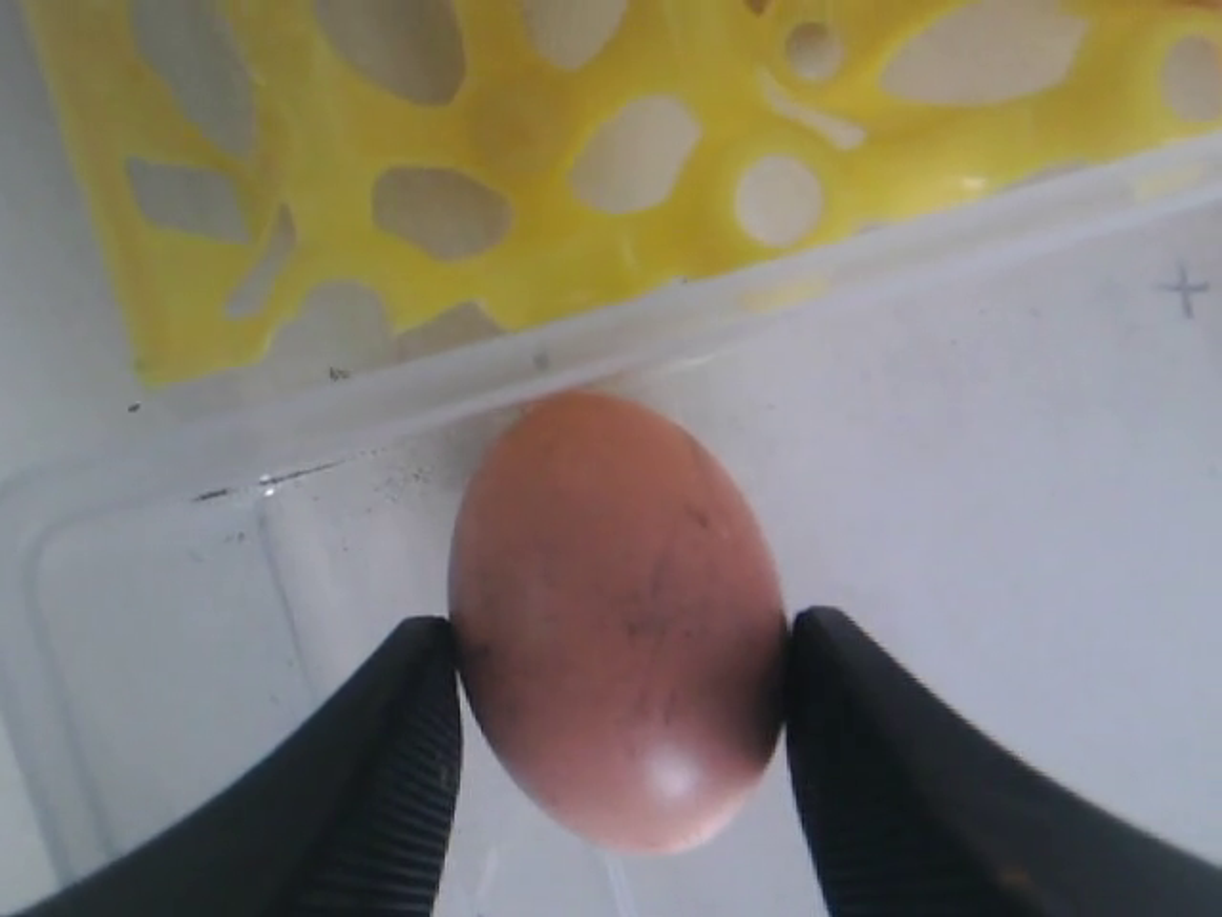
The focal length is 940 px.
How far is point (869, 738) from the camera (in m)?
0.088
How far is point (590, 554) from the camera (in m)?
0.109
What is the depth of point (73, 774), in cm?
14.7
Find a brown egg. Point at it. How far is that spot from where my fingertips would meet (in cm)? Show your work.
Where the fingertips would meet: at (620, 685), depth ≈ 12.0 cm
Brown egg: at (617, 616), depth ≈ 10.7 cm
Forward = object depth − fingertip depth = 10.7 − 12.0 = -1.3 cm
Right of the fingertips ≈ 0.0 cm
Down from the fingertips ≈ -1.2 cm
Total distance = √(forward² + right² + down²) = √((-1.3)² + 0.0² + (-1.2)²) = 1.8 cm
